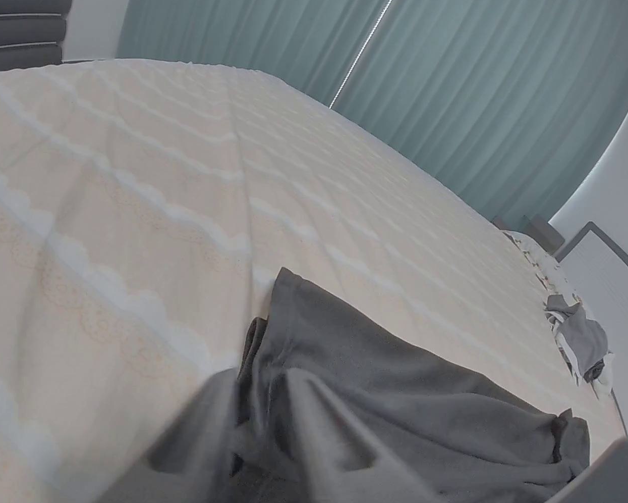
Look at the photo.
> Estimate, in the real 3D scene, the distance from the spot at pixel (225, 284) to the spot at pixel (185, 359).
Approx. 2.1 inches.
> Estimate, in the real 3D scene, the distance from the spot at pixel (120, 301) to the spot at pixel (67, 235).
Approx. 2.1 inches.
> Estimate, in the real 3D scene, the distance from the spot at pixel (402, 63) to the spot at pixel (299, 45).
Approx. 23.1 inches.
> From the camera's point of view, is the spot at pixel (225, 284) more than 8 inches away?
No.
